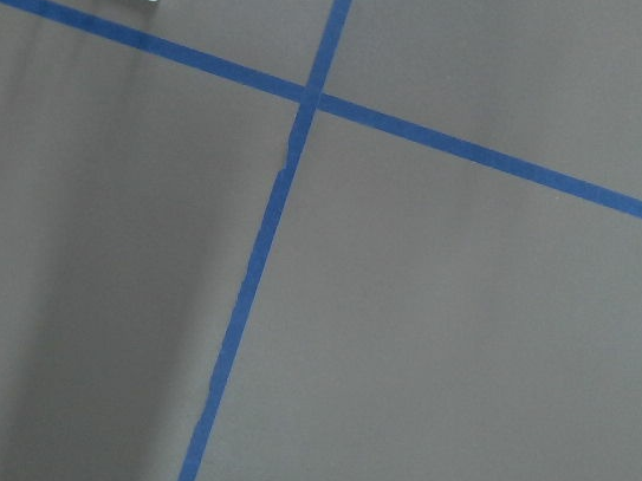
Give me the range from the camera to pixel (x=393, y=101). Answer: 0.326 meters.
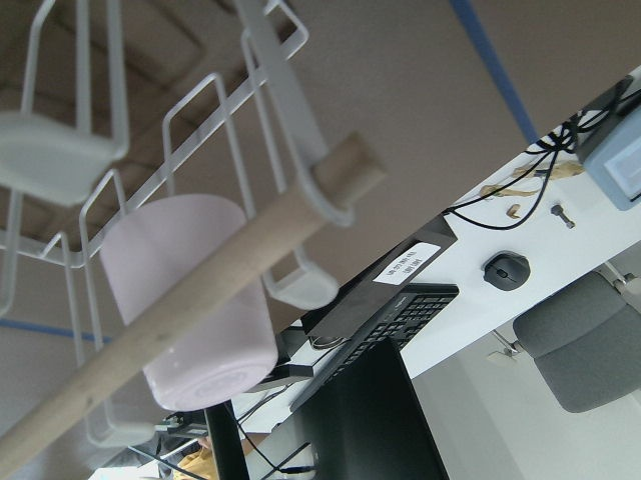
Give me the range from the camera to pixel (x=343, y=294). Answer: 0.593 meters.
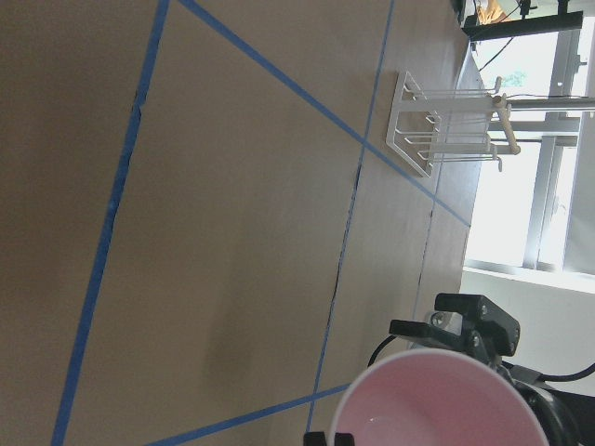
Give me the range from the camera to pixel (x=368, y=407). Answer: 0.251 meters.
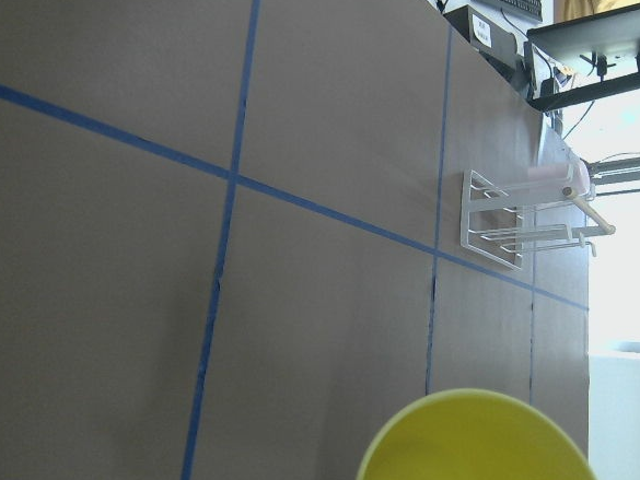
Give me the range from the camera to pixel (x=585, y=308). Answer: 1.333 meters.
